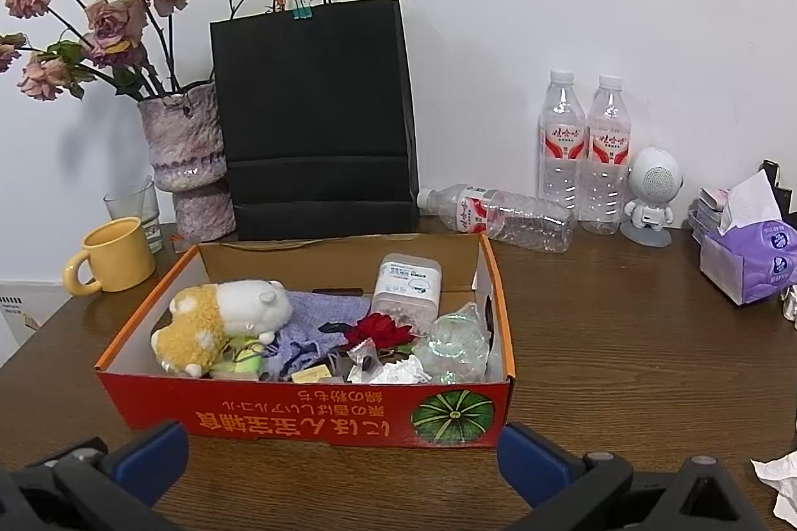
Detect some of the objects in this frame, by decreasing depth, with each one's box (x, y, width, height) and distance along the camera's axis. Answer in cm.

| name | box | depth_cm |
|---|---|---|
| drinking glass | [104, 176, 58, 76] | 67.6 |
| flower vase | [138, 82, 97, 159] | 61.7 |
| yellow mug | [63, 217, 93, 78] | 60.5 |
| clear plastic bottle | [418, 184, 155, 68] | 57.0 |
| clear plastic bottle | [577, 76, 54, 158] | 56.0 |
| clear plastic bottle | [537, 71, 49, 142] | 54.7 |
| white robot-shaped device | [621, 147, 62, 100] | 52.6 |
| clear plastic container | [370, 252, 72, 84] | 45.6 |
| plush toy | [151, 280, 141, 97] | 42.7 |
| red fabric flower | [344, 313, 70, 38] | 41.7 |
| crumpled white paper | [348, 355, 83, 29] | 36.5 |
| red cardboard box | [95, 234, 419, 214] | 32.6 |

